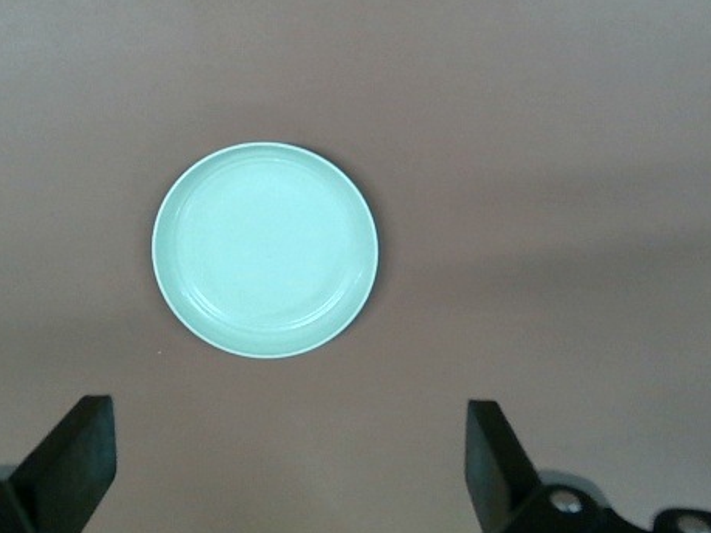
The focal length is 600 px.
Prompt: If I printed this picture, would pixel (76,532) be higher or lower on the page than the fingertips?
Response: lower

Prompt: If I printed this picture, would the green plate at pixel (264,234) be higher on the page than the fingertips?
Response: yes

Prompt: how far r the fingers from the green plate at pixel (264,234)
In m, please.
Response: 0.386 m

